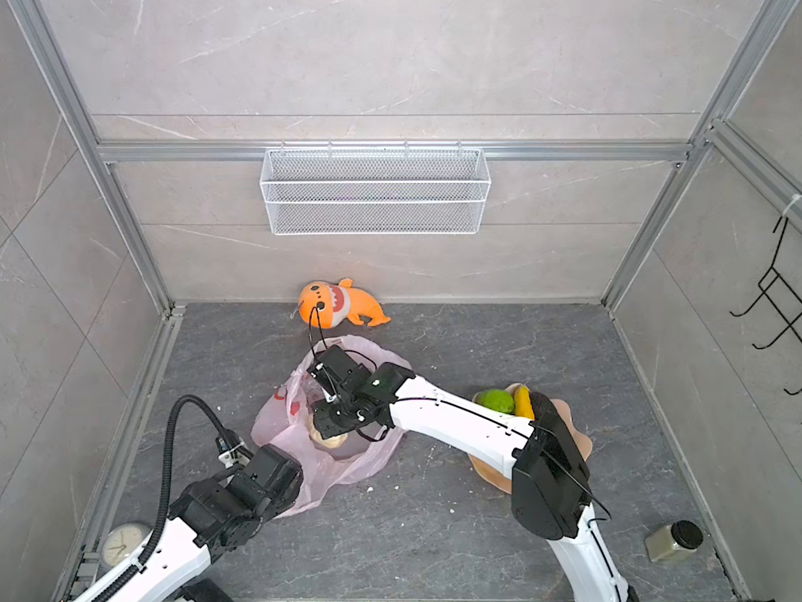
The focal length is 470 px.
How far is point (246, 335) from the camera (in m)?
1.171
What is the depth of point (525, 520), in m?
0.564
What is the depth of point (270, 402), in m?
0.938
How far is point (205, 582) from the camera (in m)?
0.686
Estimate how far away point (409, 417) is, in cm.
61.6
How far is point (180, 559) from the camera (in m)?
0.490
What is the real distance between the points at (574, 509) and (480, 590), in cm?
34.6
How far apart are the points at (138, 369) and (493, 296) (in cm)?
94.4
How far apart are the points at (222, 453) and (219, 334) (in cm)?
52.1
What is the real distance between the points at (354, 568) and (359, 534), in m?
0.058
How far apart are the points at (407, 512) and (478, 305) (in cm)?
58.5
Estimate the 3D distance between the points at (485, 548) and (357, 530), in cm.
23.4
